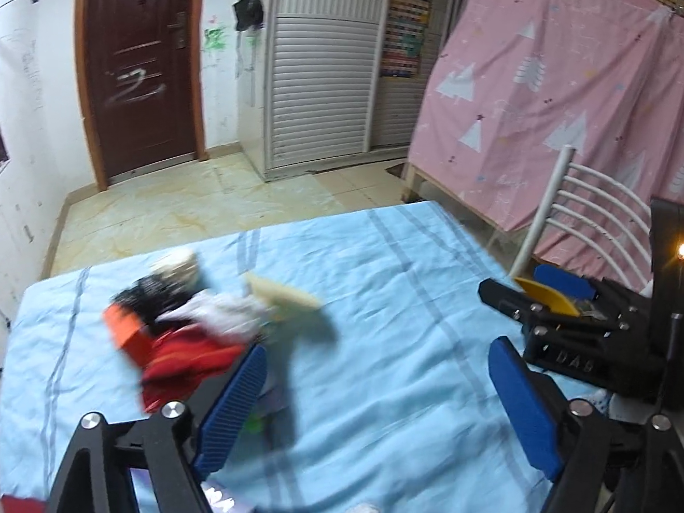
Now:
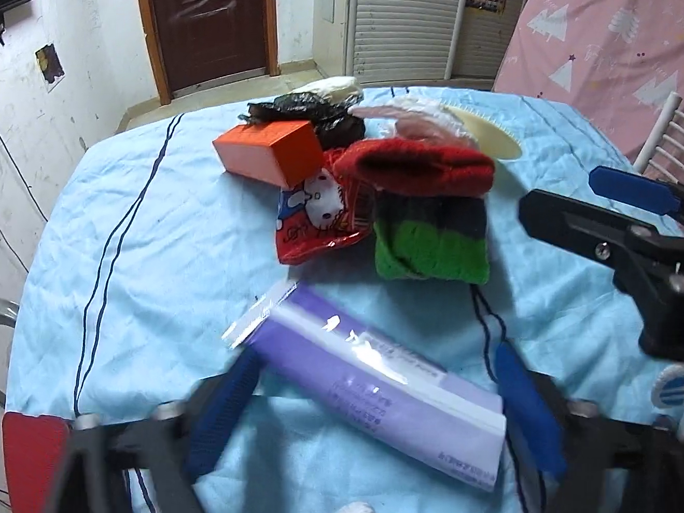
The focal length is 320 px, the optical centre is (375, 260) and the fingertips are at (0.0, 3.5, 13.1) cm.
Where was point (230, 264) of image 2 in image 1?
[120, 410]
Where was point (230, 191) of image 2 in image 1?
[118, 353]
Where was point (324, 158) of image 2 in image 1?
[152, 352]
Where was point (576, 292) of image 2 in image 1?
[359, 425]
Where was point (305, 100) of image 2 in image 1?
[150, 288]
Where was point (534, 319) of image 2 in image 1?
[312, 452]
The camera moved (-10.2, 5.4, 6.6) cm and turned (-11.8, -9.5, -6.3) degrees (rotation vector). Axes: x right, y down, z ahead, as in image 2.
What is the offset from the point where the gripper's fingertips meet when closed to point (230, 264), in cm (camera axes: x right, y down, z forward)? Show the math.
Same point in image 1: (120, 410)
Lens distortion: too large to triangulate
Depth by eye ≈ 15.1 cm
Right of the camera ≈ -7.4 cm
Down from the camera ≈ 0.2 cm
From the fingertips = (right, down, depth) - fingertips = (-7.4, 0.2, 15.1) - (0.0, 3.5, 13.1) = (-7.4, -3.3, 2.0) cm
Between the fingers? no
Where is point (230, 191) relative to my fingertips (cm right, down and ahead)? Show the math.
Same point in image 1: (118, 353)
Lens distortion: too large to triangulate
Depth by eye ≈ 18.2 cm
Right of the camera ≈ -9.1 cm
Down from the camera ≈ -4.3 cm
From the fingertips = (right, down, depth) - fingertips = (-9.1, -4.3, 18.2) - (0.0, 3.5, 13.1) = (-9.1, -7.8, 5.1) cm
Between the fingers? no
